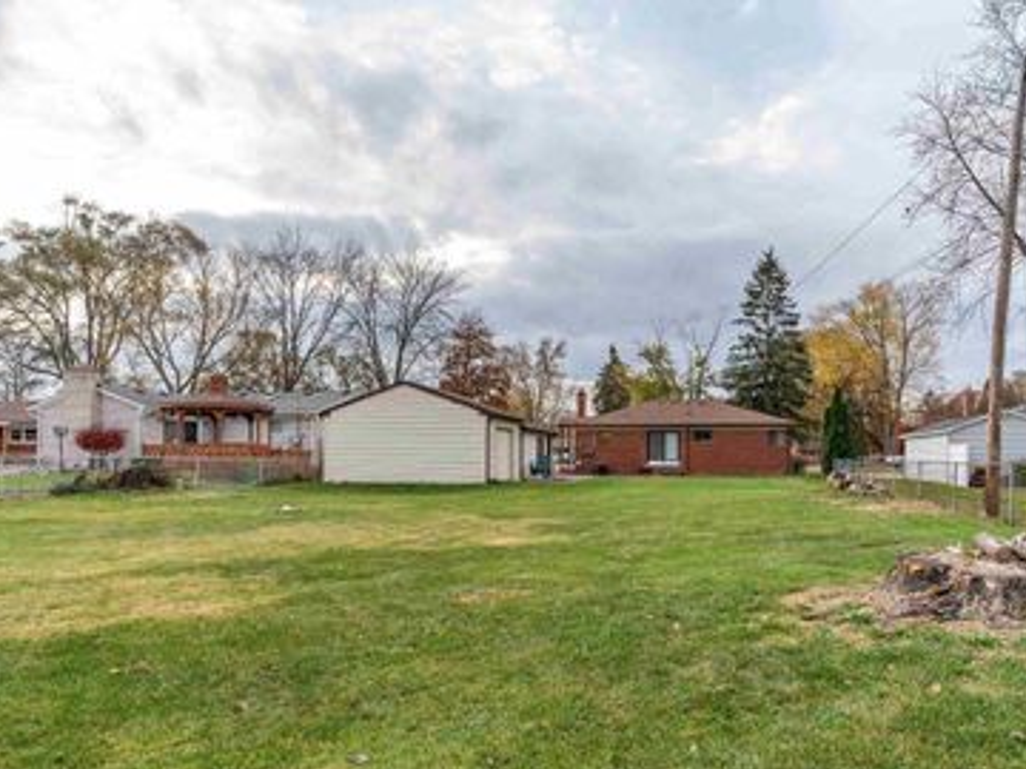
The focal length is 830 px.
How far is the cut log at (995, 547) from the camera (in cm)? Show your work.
Endpoints: (973, 540), (1017, 558)
Real size ≈ 39.9 cm
Apparent size = √((1017 - 973)² + (558 - 540)²) = 48 px
Depth = focal length · real size / apparent size = 830 · 39.9 / 48 = 689.9 cm
